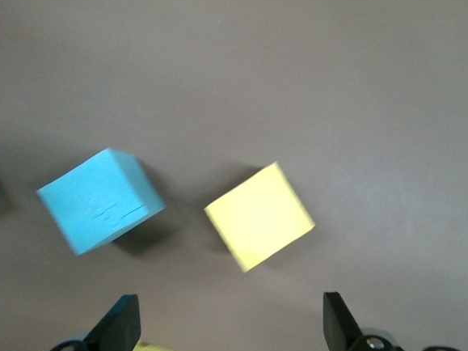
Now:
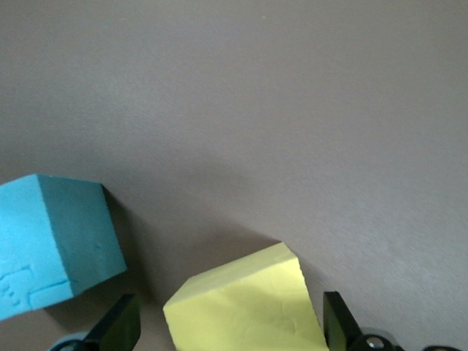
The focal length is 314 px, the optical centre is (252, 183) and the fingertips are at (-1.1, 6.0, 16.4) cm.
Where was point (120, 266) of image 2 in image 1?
[163, 204]
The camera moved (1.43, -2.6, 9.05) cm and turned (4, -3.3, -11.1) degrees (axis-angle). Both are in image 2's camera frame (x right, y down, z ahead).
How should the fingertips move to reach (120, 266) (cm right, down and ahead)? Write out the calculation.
Same point in image 1: (163, 204)
Lens distortion: small
With the camera's turn undone = (163, 204) rotated by (-4, 3.3, 11.1) degrees = (177, 210)
Parallax in x = 177 − 120 = 57 px
Pixels from centre = 177 − 252 = -75 px
Depth = (focal length × move right − pixels from centre × move ahead) ÷ parallax = (314 × 1.43 − (-75) × 9.05) ÷ 57 = (449.02 − (-678.75)) ÷ 57 = 1127.77 ÷ 57 = 19.8 cm
Right of the camera = (x − centre x) × depth ÷ focal length = (120 − 252) × 19.8 ÷ 314 = -8.3 cm
Down from the camera = (y − centre y) × depth ÷ focal length = (266 − 183) × 19.8 ÷ 314 = 5.2 cm
From the fingertips = (right, down, depth) − fingertips = (-8.3, 5.2, 19.8) − (-1.1, 6.0, 16.4) = (-7.2, -0.8, 3.4) cm
Between the fingers? no
